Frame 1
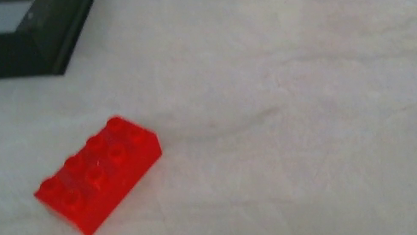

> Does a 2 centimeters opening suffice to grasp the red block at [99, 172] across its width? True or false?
False
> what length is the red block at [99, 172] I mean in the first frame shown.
Approx. 6.1 centimeters
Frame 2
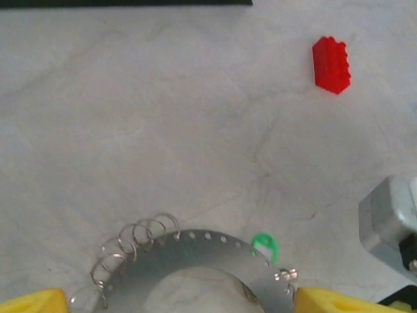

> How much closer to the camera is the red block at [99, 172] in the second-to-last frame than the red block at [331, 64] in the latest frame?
22.7 centimeters
